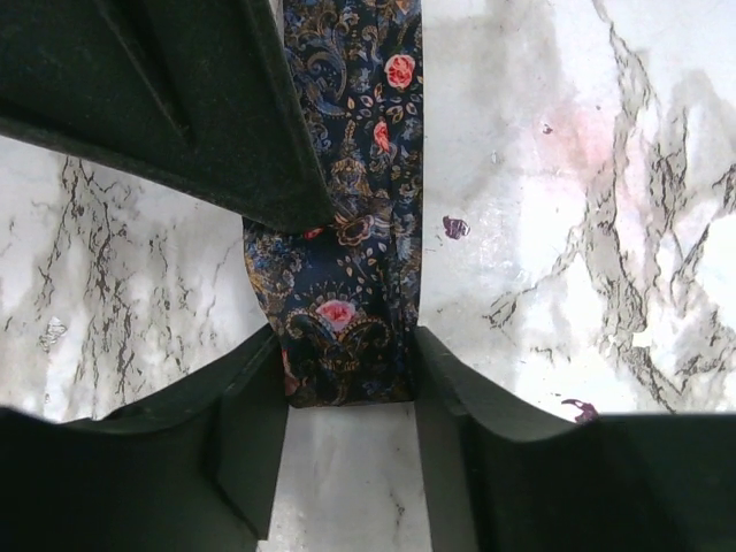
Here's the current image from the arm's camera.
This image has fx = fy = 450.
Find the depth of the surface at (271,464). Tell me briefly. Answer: The surface at (271,464) is at a depth of 0.116 metres.
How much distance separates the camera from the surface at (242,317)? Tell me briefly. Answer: The surface at (242,317) sits 0.153 metres from the camera.
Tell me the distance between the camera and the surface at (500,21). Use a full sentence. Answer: The camera sees the surface at (500,21) at a depth of 0.165 metres.
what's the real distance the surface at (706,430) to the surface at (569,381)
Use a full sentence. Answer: From the surface at (706,430) to the surface at (569,381) it is 0.131 metres.
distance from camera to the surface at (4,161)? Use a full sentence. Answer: Relative to the camera, the surface at (4,161) sits at a depth of 0.154 metres.
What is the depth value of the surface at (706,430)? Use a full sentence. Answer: Along the camera's viewing axis, the surface at (706,430) is 0.033 metres out.
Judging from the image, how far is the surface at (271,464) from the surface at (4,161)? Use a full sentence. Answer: The real-world distance between the surface at (271,464) and the surface at (4,161) is approximately 0.140 metres.
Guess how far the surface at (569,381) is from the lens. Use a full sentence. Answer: From the lens, the surface at (569,381) is about 0.155 metres away.
